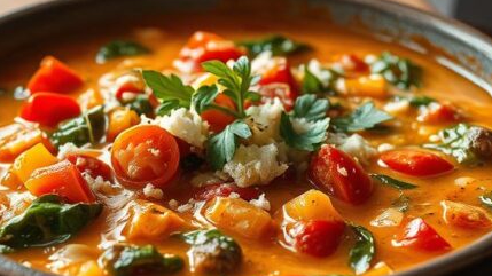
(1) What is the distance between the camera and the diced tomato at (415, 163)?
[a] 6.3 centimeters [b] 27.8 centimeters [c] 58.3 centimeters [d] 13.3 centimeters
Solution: [c]
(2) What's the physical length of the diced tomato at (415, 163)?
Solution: 2.4 centimeters
